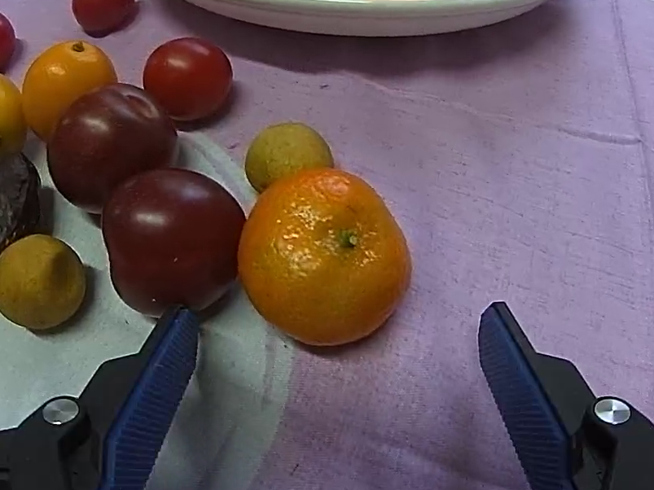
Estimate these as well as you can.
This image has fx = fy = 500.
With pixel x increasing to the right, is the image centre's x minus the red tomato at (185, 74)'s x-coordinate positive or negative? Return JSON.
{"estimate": "positive"}
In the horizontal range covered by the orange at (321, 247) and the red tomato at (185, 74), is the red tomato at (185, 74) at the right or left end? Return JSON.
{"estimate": "left"}
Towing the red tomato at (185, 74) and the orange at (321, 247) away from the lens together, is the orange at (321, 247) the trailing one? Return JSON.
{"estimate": "yes"}
